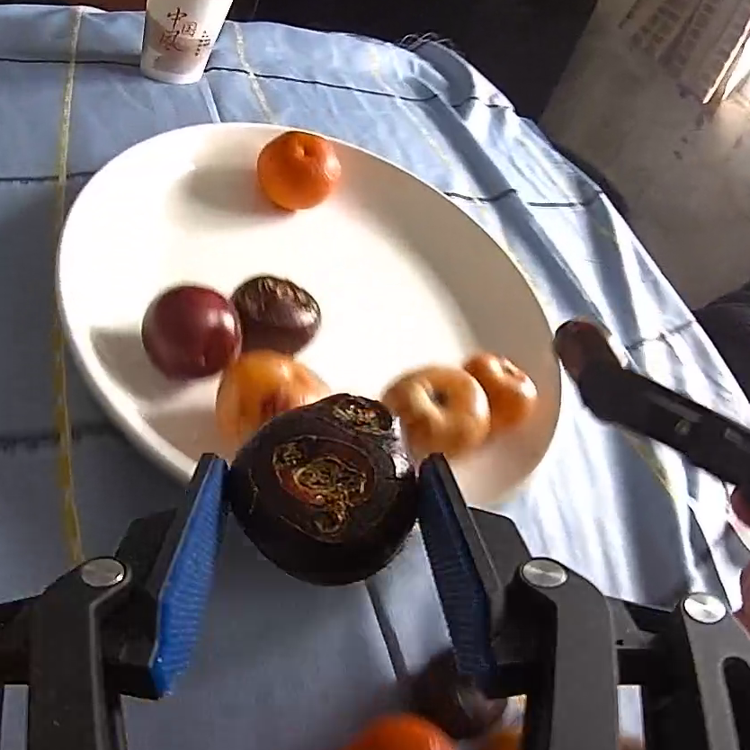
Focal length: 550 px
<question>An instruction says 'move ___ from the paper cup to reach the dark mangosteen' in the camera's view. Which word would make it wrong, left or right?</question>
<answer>left</answer>
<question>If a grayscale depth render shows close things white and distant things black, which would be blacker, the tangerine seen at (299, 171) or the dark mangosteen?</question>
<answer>the tangerine</answer>
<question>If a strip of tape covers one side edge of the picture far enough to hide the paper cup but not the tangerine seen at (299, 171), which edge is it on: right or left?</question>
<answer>left</answer>
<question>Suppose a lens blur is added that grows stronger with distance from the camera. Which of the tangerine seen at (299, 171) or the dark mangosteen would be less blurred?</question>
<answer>the dark mangosteen</answer>
